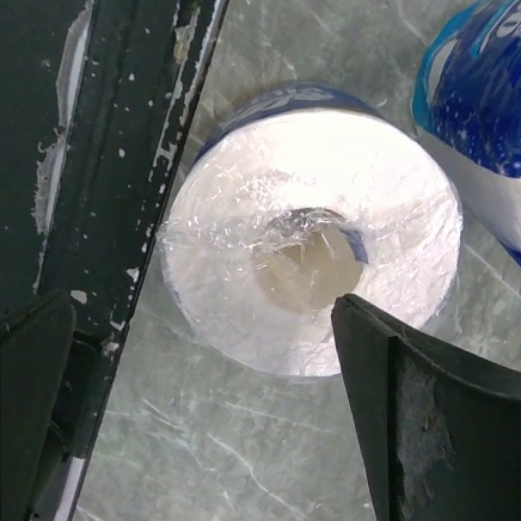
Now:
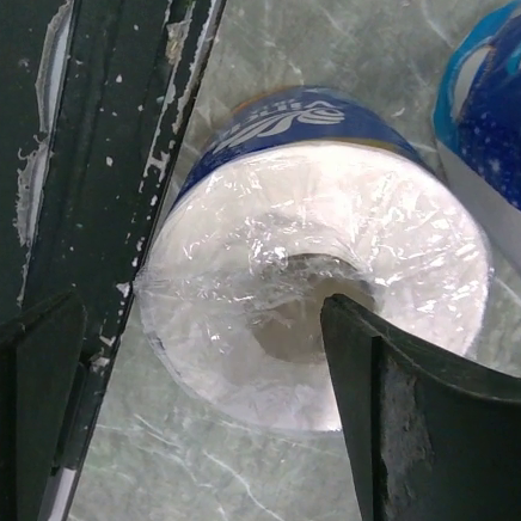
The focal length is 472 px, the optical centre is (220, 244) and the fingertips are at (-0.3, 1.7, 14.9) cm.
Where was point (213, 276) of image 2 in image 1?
[226, 225]
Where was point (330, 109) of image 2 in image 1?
[321, 92]
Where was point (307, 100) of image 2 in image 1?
[301, 88]
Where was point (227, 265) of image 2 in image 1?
[238, 215]
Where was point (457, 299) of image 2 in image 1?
[436, 244]
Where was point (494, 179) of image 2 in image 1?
[462, 146]
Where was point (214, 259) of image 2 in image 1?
[226, 211]
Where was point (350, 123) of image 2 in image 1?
[339, 100]
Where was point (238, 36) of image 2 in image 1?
[238, 37]
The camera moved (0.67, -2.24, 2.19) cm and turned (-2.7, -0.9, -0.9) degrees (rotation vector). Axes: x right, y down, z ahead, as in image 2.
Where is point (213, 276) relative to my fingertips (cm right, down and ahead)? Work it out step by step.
Match in image 1: (226, 225)
Lens distortion: small
Without the rotation = (226, 225) rotated by (2.7, 0.9, 0.9) degrees = (234, 203)
Disparity in y = 203 − 276 = -73 px
Pixels from centre = 203 − 244 = -41 px
Depth = (focal length × move down − pixels from centre × move ahead) / disparity = (472 × (-2.24) − (-41) × 2.19) / (-73) = (-1057.28 − (-89.79)) / (-73) = -967.49 / (-73) = 13.3 cm
Right of the camera = (x − centre x) × depth / focal length = (213 − 220) × 13.3 / 472 = -0.2 cm
Down from the camera = (y − centre y) × depth / focal length = (276 − 244) × 13.3 / 472 = 0.9 cm
Offset = (right, down, depth) − fingertips = (-0.2, 0.9, 13.3) − (-0.3, 1.7, 14.9) = (0.1, -0.8, -1.6) cm
Between the fingers? maybe
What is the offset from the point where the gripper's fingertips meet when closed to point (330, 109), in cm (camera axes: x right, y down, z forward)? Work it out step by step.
Match in image 1: (321, 92)
Lens distortion: small
Without the rotation = (321, 92) rotated by (2.7, 0.9, 0.9) degrees = (333, 68)
Disparity in y = 68 − 109 = -41 px
Pixels from centre = 68 − 244 = -176 px
Depth = (focal length × move down − pixels from centre × move ahead) / disparity = (472 × (-2.24) − (-176) × 2.19) / (-41) = (-1057.28 − (-385.44)) / (-41) = -671.84 / (-41) = 16.4 cm
Right of the camera = (x − centre x) × depth / focal length = (330 − 220) × 16.4 / 472 = 3.8 cm
Down from the camera = (y − centre y) × depth / focal length = (109 − 244) × 16.4 / 472 = -4.7 cm
Offset = (right, down, depth) − fingertips = (3.8, -4.7, 16.4) − (-0.3, 1.7, 14.9) = (4.1, -6.4, 1.5) cm
Between the fingers? no
